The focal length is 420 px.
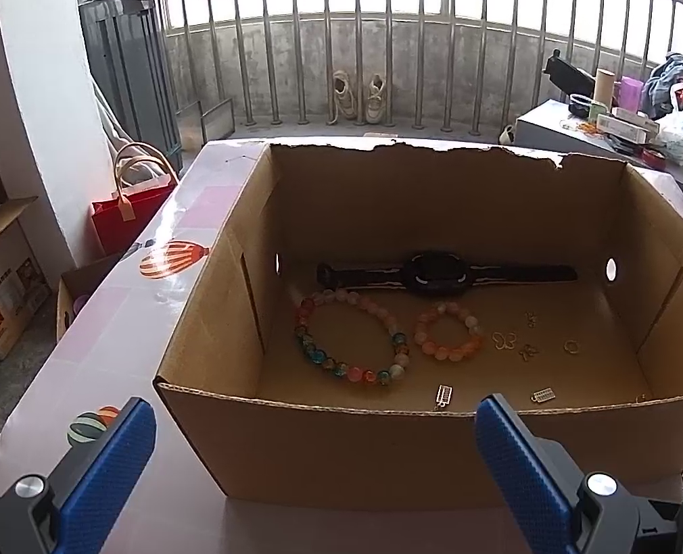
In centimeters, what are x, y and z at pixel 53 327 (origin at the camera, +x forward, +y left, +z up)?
(93.9, 79.3, -13.5)

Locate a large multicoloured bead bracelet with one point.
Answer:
[314, 342]

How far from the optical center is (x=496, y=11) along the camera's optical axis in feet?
5.145

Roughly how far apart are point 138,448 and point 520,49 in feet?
7.105

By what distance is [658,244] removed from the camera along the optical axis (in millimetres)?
241

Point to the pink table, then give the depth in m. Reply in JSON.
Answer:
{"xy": [152, 292], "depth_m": 0.342}

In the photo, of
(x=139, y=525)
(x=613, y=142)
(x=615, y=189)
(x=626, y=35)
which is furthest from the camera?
(x=626, y=35)

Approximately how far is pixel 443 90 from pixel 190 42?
135.1 cm

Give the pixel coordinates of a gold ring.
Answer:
(571,346)

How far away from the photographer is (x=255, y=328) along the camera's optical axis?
0.259 m

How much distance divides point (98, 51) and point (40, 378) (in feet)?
3.869

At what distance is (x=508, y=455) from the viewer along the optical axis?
84mm

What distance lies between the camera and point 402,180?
0.307 m

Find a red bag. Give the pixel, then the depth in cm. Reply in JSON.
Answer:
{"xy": [128, 214], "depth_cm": 97.2}

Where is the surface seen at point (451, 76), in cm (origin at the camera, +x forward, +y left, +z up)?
(183.2, -55.3, 99.4)

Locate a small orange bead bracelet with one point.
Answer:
(450, 349)

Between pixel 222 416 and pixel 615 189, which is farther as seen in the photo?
pixel 615 189

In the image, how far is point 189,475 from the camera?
0.700 feet

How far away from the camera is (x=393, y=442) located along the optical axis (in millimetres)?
139

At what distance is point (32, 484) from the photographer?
5.7 centimetres

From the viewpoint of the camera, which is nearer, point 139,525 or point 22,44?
point 139,525

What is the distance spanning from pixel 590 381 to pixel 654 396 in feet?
0.192

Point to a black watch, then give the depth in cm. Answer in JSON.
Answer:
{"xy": [439, 271], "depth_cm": 32.9}
